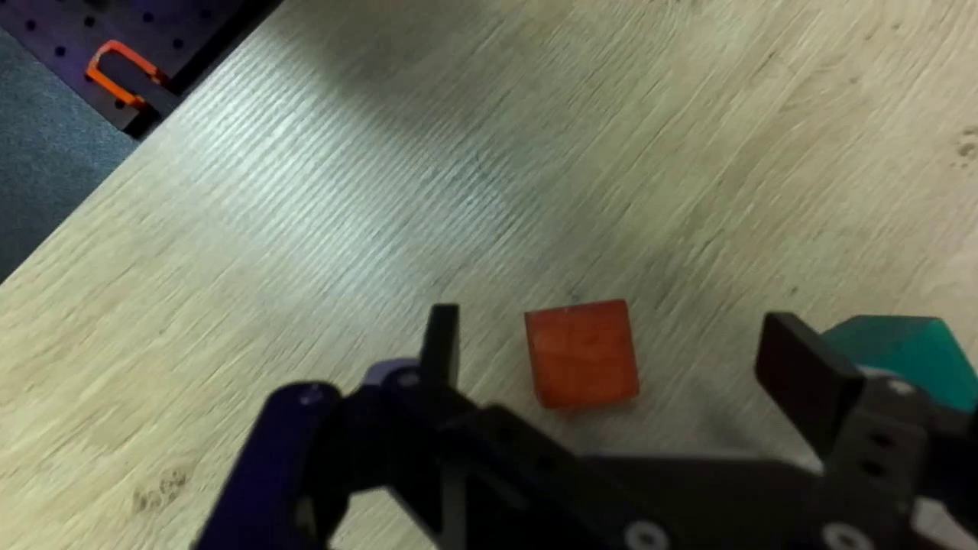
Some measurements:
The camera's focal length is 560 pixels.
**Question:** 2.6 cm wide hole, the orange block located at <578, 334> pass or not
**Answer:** no

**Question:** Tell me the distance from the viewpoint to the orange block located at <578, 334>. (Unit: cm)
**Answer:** 22.5

